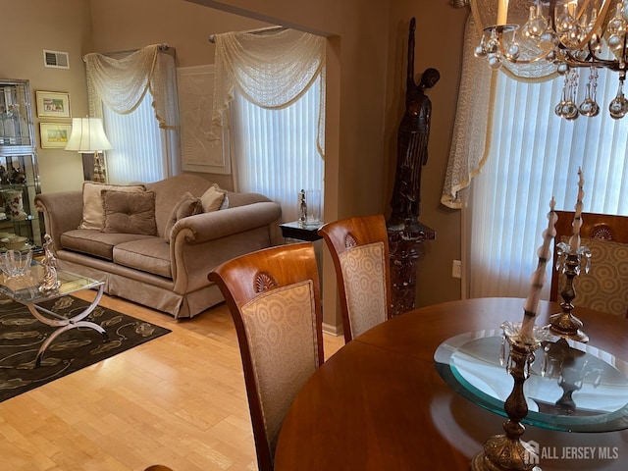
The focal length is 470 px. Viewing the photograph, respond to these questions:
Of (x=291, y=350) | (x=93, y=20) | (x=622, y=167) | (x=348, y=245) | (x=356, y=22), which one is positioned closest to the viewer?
(x=291, y=350)

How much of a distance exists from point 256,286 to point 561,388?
82cm

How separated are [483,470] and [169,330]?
290 centimetres

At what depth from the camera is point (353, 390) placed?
1158 mm

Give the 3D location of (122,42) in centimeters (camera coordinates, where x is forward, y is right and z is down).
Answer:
(515, -210, -211)

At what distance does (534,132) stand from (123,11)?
14.5ft

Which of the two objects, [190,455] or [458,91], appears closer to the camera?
[190,455]

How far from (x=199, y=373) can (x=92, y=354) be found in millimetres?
778

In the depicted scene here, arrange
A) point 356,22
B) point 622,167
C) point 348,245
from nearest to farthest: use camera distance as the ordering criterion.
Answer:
point 348,245
point 622,167
point 356,22

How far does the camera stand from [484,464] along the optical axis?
0.87 meters

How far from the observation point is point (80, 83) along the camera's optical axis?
18.2 ft

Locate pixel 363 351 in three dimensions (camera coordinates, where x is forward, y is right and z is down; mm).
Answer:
(1362, 144, 337)

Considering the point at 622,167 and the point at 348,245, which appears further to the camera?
the point at 622,167

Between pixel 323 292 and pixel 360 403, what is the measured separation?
89.0 inches

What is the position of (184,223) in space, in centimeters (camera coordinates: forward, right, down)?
(330, -91, -9)

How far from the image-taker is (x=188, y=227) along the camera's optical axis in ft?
10.8

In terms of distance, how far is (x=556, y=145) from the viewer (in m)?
2.70

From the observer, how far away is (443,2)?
2998 millimetres

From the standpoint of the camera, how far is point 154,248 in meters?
3.75

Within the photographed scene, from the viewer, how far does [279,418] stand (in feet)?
4.18

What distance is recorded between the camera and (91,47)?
555 centimetres

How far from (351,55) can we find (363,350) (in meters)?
2.23

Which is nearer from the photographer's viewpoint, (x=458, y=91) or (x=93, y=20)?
(x=458, y=91)
